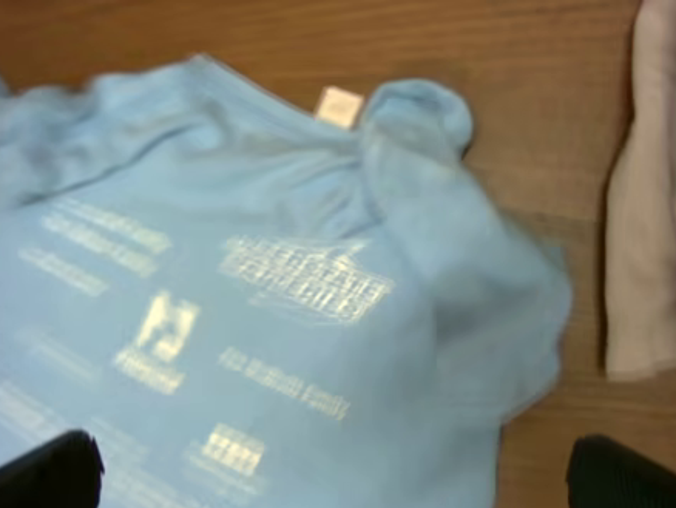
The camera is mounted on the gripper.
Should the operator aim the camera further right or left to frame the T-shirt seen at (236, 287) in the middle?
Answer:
left
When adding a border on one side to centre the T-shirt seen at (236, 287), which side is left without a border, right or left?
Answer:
right
